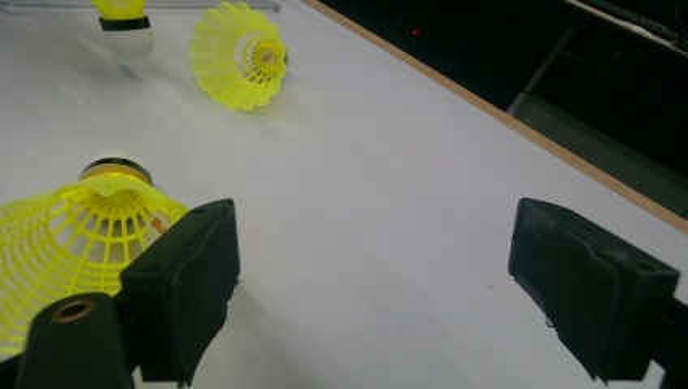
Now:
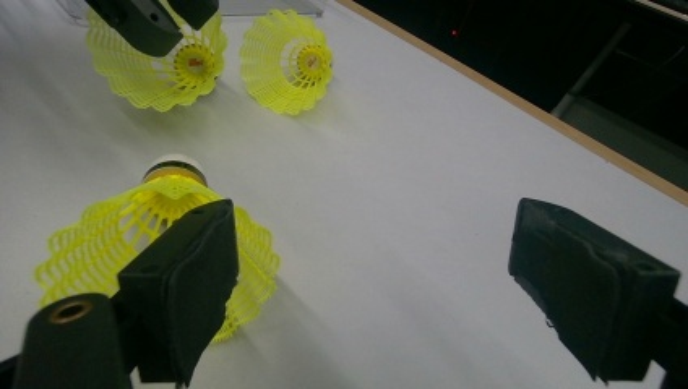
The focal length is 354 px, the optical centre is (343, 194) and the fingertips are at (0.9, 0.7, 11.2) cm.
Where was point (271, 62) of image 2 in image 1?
[224, 56]
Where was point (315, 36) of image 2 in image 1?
[269, 31]
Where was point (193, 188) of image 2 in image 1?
[133, 186]
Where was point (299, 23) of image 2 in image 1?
[251, 17]
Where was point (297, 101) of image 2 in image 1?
[252, 96]
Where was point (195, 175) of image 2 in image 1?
[138, 173]
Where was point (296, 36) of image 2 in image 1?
[249, 30]
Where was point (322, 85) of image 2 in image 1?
[277, 80]
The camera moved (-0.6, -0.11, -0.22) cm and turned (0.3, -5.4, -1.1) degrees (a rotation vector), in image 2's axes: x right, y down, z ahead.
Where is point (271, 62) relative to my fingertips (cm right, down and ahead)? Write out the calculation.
Match in image 1: (224, 56)
Lens distortion: small
Corrected for the turn = (224, 56) rotated by (-0.3, 5.4, 1.1) degrees = (263, 60)
Parallax in x = 263 − 271 = -8 px, too small to triangulate
Depth ≈ 25.1 cm
Right of the camera = (x − centre x) × depth ÷ focal length = (271 − 343) × 25.1 ÷ 354 = -5.1 cm
Down from the camera = (y − centre y) × depth ÷ focal length = (62 − 194) × 25.1 ÷ 354 = -9.4 cm
Offset = (right, down, depth) − fingertips = (-5.1, -9.4, 25.1) − (0.9, 0.7, 11.2) = (-6.0, -10.1, 13.9) cm
Between the fingers? no
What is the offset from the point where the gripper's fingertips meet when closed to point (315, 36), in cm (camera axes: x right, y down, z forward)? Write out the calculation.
Match in image 1: (269, 31)
Lens distortion: small
Corrected for the turn = (269, 31) rotated by (-0.3, 5.4, 1.1) degrees = (306, 35)
Parallax in x = 306 − 315 = -9 px, too small to triangulate
Depth ≈ 23.3 cm
Right of the camera = (x − centre x) × depth ÷ focal length = (315 − 343) × 23.3 ÷ 354 = -1.8 cm
Down from the camera = (y − centre y) × depth ÷ focal length = (36 − 194) × 23.3 ÷ 354 = -10.4 cm
Offset = (right, down, depth) − fingertips = (-1.8, -10.4, 23.3) − (0.9, 0.7, 11.2) = (-2.7, -11.1, 12.1) cm
Between the fingers? no
